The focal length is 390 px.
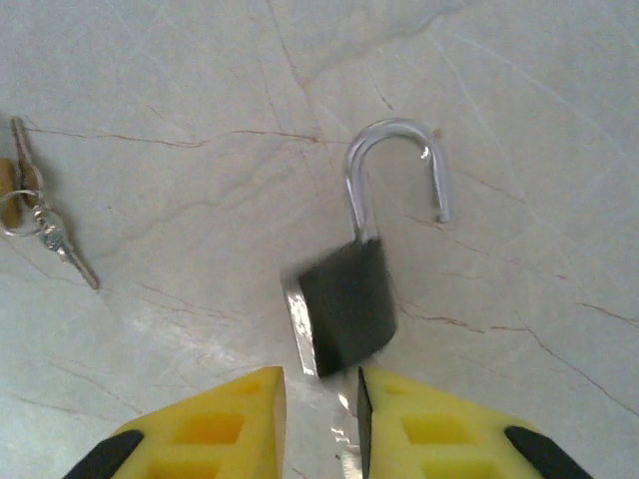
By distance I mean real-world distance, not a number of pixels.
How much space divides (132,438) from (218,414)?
0.047 ft

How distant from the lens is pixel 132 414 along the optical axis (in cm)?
13.8

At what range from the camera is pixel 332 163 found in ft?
0.382

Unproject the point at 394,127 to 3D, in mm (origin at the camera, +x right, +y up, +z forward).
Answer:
(23, 33, 112)

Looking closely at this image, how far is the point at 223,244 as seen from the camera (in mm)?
125

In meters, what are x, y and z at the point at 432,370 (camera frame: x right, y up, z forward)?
(0.035, -0.039, 0.117)

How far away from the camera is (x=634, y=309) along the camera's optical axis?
0.348 ft

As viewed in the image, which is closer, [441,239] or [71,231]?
[441,239]

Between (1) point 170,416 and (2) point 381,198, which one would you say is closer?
(1) point 170,416

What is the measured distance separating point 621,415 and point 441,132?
94mm

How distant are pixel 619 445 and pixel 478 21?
4.92 inches

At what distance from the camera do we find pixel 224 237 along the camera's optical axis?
125 millimetres

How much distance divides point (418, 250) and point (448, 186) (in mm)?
20

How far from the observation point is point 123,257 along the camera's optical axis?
132 mm

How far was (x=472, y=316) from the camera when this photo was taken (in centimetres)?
11.4

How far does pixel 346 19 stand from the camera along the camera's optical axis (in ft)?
0.366

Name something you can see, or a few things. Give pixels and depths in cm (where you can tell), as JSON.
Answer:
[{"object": "silver key", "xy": [344, 431], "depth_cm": 12.4}, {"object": "black padlock", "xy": [346, 302]}]
